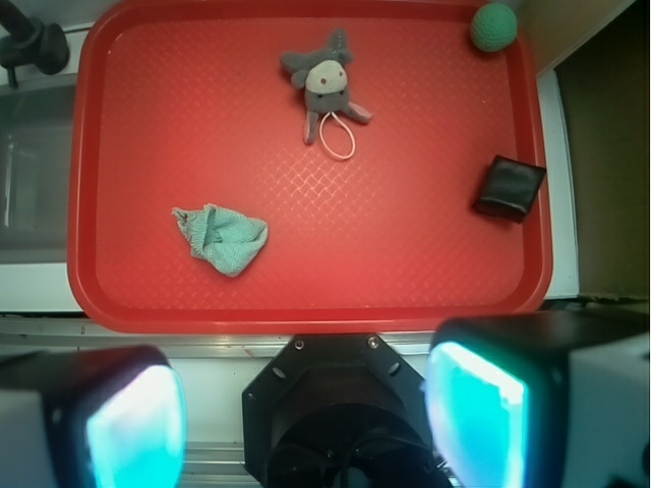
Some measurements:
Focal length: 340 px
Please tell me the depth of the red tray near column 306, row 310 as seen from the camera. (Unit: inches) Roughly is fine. 11 inches
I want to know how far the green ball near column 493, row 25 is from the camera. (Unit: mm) 276 millimeters
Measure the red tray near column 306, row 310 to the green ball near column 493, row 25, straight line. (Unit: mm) 299 millimeters
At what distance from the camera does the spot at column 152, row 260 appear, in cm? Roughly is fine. 29 centimeters
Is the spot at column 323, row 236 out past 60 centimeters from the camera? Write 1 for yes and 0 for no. 0
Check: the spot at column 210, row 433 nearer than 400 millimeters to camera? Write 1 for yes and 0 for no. 1
